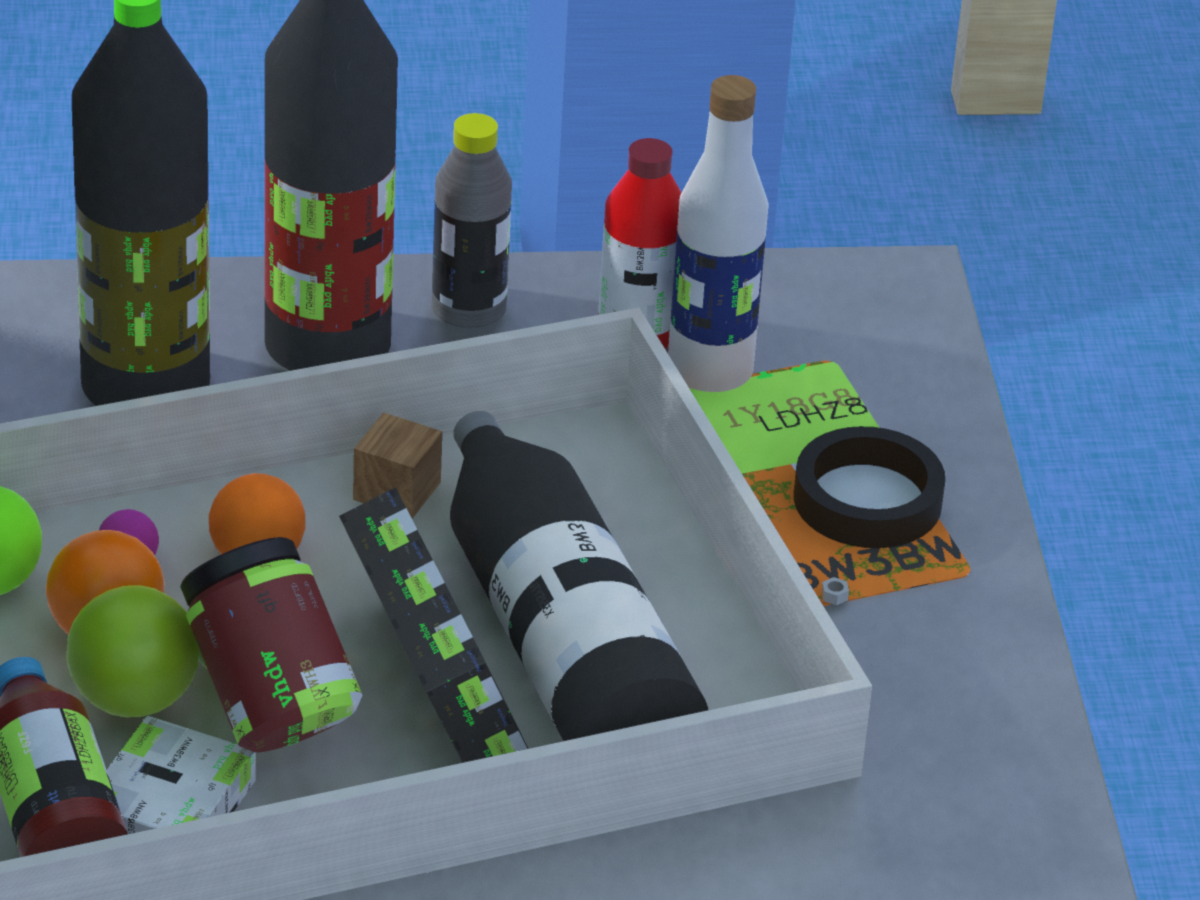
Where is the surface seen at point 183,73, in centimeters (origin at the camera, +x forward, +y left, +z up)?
(271.4, 26.8, 24.2)

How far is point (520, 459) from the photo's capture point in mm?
2687

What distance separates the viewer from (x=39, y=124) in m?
4.585

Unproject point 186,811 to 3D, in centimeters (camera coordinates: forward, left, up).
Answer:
(250.7, 24.6, -21.5)

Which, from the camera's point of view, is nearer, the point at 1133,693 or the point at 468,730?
the point at 468,730

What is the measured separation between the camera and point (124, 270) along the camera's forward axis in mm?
2769

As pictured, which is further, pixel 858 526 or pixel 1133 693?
pixel 1133 693

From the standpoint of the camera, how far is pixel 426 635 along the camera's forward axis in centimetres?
255.2

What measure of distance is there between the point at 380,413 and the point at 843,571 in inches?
12.90

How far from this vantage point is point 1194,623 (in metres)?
4.028

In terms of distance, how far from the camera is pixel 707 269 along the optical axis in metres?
2.835

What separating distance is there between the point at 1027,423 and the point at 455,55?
867 mm

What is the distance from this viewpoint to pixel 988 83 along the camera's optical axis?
183.52 inches

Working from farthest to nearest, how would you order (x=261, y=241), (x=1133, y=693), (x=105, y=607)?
1. (x=261, y=241)
2. (x=1133, y=693)
3. (x=105, y=607)

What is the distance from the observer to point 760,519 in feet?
8.783

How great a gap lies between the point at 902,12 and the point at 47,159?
1012 mm

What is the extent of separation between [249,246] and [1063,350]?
858 mm
